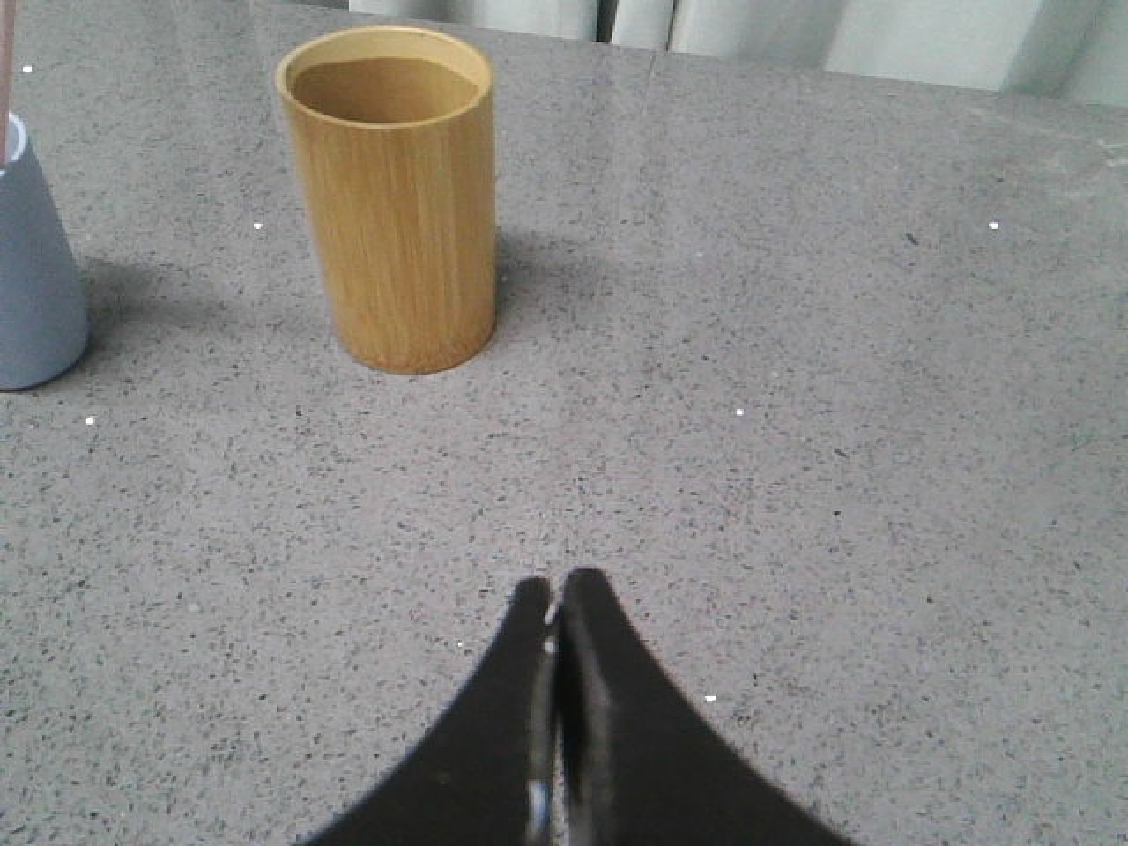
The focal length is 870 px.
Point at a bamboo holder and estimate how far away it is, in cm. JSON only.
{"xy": [390, 104], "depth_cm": 37.5}
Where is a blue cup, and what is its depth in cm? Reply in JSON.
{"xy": [44, 330], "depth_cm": 37.5}
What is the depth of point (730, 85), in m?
0.604
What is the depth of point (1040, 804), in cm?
29.0
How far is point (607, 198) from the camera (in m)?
0.510
